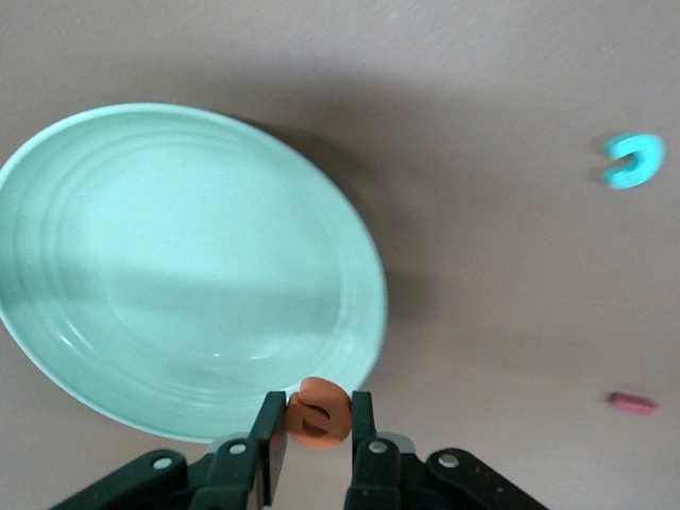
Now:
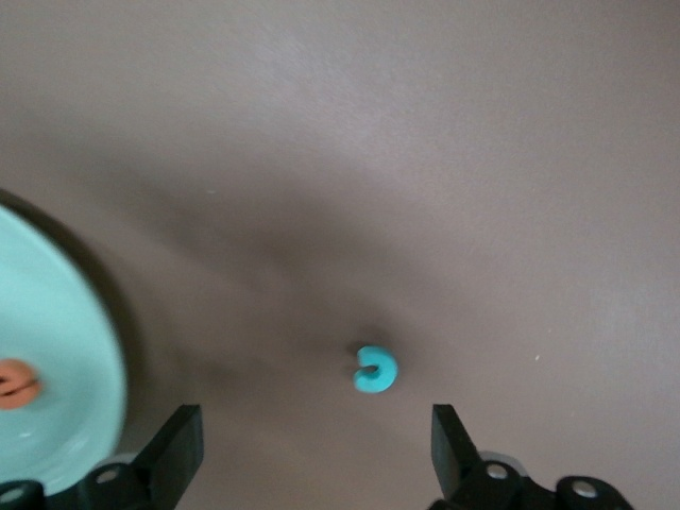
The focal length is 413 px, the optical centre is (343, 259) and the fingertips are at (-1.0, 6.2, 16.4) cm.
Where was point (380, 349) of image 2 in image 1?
[635, 132]
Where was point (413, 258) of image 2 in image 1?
out of view
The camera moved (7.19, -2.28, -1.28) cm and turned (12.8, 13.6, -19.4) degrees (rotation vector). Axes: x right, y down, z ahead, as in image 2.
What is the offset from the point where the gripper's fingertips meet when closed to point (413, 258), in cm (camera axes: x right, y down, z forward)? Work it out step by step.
Same point in image 1: out of view, so can't triangulate
Depth ≈ 21.8 cm
Right of the camera = (x − centre x) × depth / focal length = (413 − 343) × 21.8 / 413 = 3.7 cm
Down from the camera = (y − centre y) × depth / focal length = (258 − 259) × 21.8 / 413 = -0.1 cm
From the fingertips = (right, down, depth) − fingertips = (3.7, -0.1, 21.8) − (-1.0, 6.2, 16.4) = (4.7, -6.3, 5.4) cm
Would closing now pinch that exact spot? no
